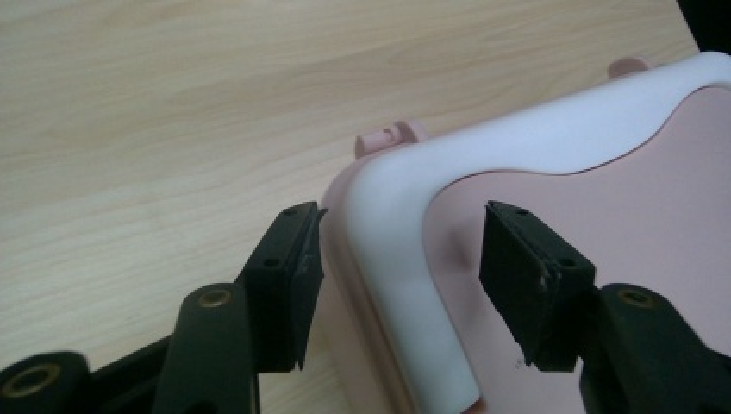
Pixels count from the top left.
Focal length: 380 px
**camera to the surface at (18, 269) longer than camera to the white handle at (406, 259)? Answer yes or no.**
Yes

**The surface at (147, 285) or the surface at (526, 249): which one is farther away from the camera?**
The surface at (147, 285)

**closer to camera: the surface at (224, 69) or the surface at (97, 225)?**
The surface at (97, 225)

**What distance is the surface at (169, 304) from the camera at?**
22.4 cm

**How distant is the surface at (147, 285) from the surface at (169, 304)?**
1.7 cm

